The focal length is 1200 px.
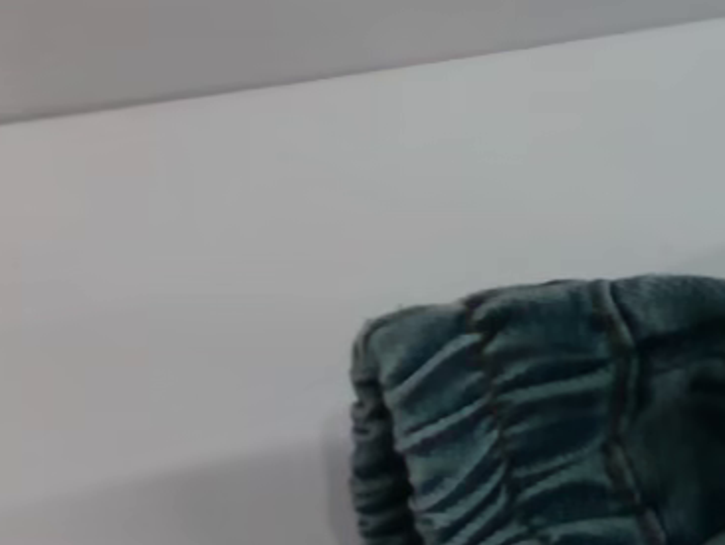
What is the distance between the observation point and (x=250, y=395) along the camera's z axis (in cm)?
30.2

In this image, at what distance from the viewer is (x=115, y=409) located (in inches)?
11.77

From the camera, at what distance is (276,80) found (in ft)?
1.174

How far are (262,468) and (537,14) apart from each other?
0.528ft

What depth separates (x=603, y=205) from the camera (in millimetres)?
340

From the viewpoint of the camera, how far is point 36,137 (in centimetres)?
35.0

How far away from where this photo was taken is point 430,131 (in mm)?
357

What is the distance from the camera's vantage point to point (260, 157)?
0.349 meters

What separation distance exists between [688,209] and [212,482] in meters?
0.154

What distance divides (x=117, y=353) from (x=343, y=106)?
0.104 meters

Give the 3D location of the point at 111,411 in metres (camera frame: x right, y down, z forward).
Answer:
(-0.062, 0.034, 0.299)

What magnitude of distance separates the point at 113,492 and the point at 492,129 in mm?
154

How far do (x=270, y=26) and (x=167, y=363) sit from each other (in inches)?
3.92

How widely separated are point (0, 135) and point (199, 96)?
2.24 inches

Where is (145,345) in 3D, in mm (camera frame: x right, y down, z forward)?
(-56, 19, 311)

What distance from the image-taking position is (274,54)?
0.349 metres

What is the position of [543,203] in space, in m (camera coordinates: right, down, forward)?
(0.051, -0.020, 0.341)

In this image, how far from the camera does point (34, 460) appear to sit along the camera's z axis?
0.952ft
